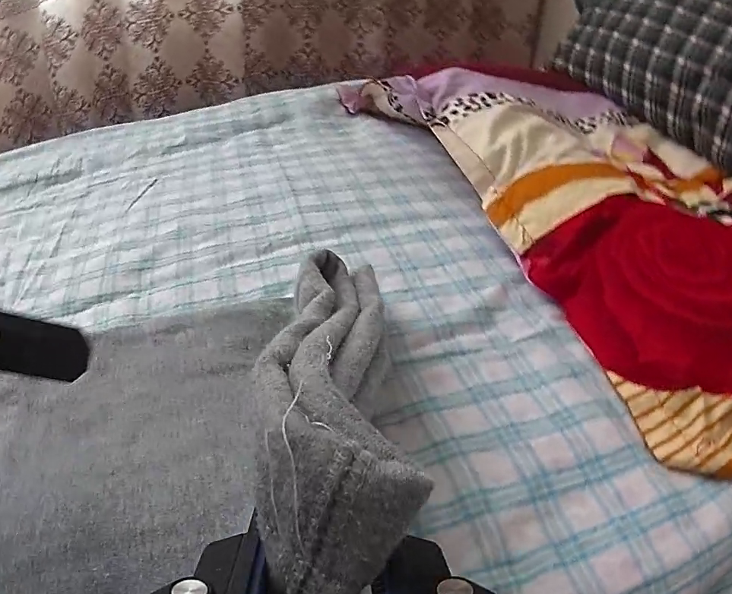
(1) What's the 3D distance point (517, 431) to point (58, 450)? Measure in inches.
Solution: 9.4 in
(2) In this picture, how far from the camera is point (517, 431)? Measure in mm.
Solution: 222 mm
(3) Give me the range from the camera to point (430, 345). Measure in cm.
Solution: 28.8 cm
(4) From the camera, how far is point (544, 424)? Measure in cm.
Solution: 22.4 cm
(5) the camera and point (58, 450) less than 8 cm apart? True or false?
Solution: false
